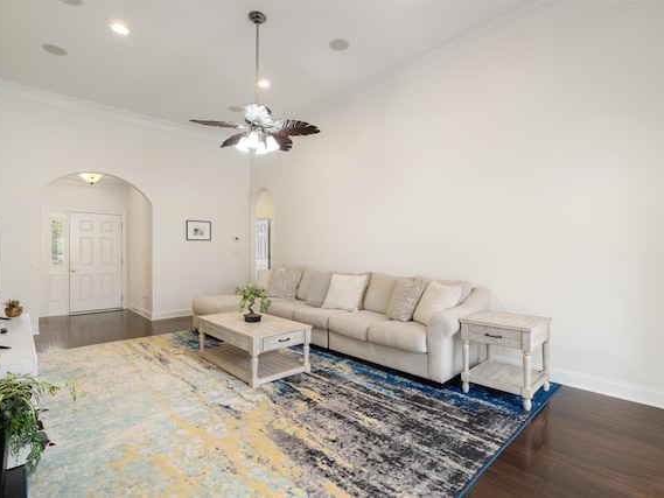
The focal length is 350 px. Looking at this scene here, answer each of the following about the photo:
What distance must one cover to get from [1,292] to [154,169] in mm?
2707

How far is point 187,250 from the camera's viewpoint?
6380 millimetres

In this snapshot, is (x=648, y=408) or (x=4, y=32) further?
(x=4, y=32)

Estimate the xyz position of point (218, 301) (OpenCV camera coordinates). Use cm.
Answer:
(-155, 72, 480)

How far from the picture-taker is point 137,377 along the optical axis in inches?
132

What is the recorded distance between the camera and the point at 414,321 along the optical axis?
3593mm

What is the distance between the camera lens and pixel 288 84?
4.69m

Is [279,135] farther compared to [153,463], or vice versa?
[279,135]

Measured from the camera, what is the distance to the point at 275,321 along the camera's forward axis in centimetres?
375

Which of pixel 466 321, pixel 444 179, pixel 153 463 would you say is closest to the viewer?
pixel 153 463

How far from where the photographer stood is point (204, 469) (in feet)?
6.49

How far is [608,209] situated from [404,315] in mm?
1988

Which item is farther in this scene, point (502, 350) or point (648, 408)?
point (502, 350)

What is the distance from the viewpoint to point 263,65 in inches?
165

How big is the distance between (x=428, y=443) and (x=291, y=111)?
5.01 m

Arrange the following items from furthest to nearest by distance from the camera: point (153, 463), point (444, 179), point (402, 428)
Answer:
point (444, 179) > point (402, 428) > point (153, 463)

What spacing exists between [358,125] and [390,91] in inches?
24.9

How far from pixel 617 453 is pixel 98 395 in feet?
12.4

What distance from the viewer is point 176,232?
624cm

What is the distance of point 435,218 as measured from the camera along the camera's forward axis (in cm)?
413

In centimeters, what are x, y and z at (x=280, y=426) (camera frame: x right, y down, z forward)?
(-36, 124, 246)

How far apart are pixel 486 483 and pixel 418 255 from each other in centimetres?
269

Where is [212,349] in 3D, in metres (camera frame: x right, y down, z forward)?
(-1.37, 1.15, 4.03)
